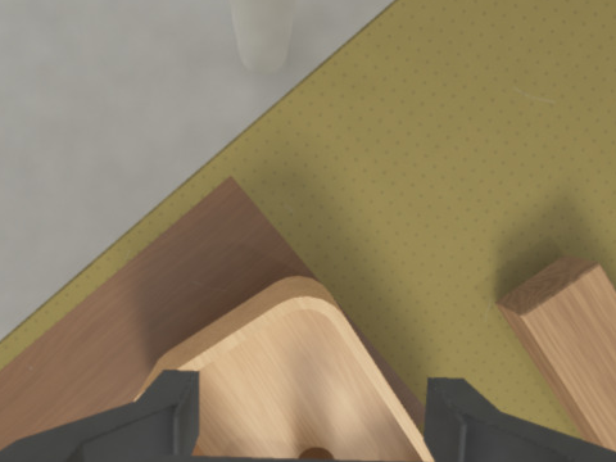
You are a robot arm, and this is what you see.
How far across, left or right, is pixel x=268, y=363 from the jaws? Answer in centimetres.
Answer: left 1.9
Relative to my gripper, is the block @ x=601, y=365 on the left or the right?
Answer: right
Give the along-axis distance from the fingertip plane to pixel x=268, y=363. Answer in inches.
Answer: 6.2
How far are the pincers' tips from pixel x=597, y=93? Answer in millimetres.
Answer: 282
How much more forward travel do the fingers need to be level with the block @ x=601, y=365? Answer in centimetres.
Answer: 13.5
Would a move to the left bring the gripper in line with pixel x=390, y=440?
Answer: no
